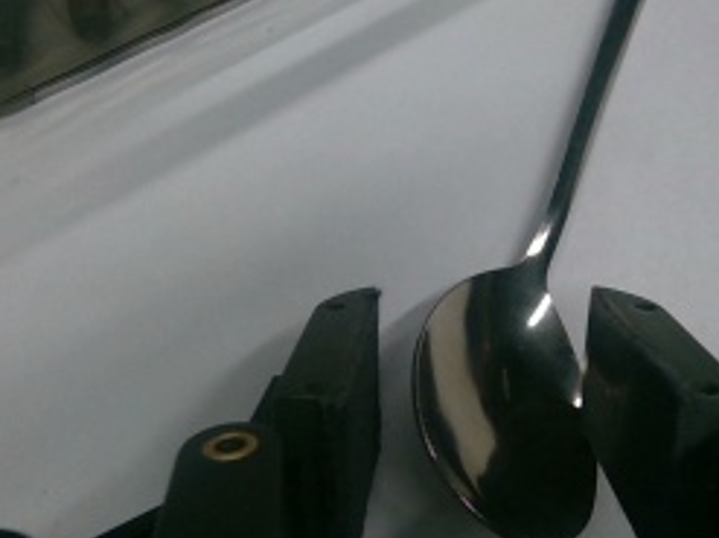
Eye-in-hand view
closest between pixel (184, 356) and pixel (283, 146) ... pixel (184, 356)
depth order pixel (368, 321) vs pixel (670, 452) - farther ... pixel (368, 321)
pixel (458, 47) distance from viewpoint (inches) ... 5.9
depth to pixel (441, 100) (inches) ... 5.6
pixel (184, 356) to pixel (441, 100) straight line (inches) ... 3.0
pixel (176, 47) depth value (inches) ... 5.8
